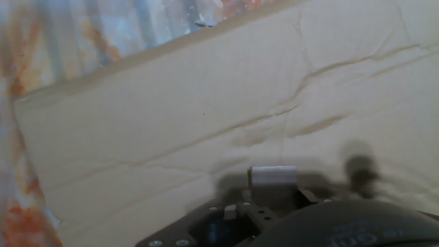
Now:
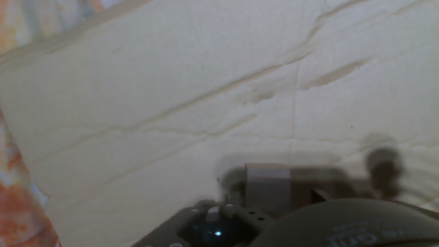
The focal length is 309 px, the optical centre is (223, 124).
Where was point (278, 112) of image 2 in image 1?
[267, 155]
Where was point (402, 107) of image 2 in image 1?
[374, 157]
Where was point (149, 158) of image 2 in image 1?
[152, 190]
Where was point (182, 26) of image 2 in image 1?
[188, 77]
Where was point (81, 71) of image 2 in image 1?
[97, 111]
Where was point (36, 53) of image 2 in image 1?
[58, 94]
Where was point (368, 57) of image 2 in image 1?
[346, 112]
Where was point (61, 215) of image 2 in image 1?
[71, 238]
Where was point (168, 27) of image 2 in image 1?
[176, 77]
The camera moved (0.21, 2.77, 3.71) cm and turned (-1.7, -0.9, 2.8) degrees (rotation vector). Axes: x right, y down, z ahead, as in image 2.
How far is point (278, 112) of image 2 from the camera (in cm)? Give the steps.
Match in image 1: (267, 155)
Lens distortion: small
Without the rotation = (267, 155) rotated by (1.7, 0.9, -2.8) degrees = (273, 144)
Shift in y = 144 - 112 = 32 px
Pixels from centre = 144 - 124 = 20 px
Depth = (focal length · move down - pixels from centre · move ahead) / shift = (309 · 2.77 - 20 · 3.71) / 32 = (855.93 - 74.2) / 32 = 781.73 / 32 = 24.4 cm
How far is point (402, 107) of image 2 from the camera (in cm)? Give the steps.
Match in image 1: (374, 157)
Lens distortion: small
Without the rotation = (374, 157) rotated by (1.7, 0.9, -2.8) degrees = (381, 140)
Shift in y = 140 - 107 = 33 px
Pixels from centre = 140 - 124 = 16 px
Depth = (focal length · move down - pixels from centre · move ahead) / shift = (309 · 2.77 - 16 · 3.71) / 33 = (855.93 - 59.36) / 33 = 796.57 / 33 = 24.1 cm
